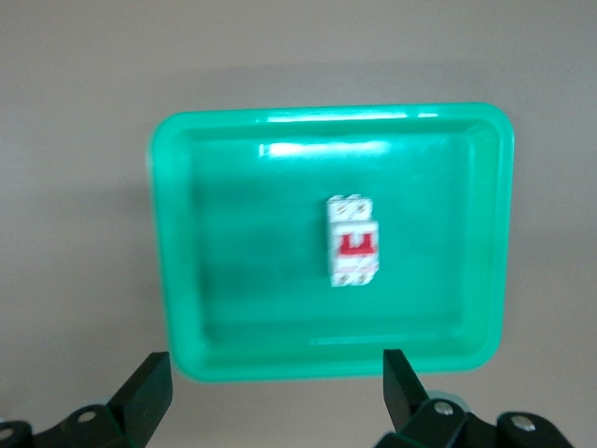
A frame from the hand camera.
Measure the width of the green tray from the image. I need it in meters.

About 0.337 m

